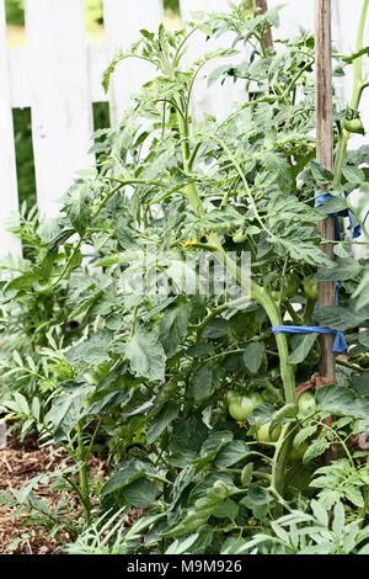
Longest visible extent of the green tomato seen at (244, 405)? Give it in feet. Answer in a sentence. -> In the real world, the longest dimension of the green tomato seen at (244, 405) is about 0.2 ft.
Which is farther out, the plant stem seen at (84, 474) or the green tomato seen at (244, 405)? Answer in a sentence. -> When the plant stem seen at (84, 474) and the green tomato seen at (244, 405) are compared by camera distance, the farther is the plant stem.
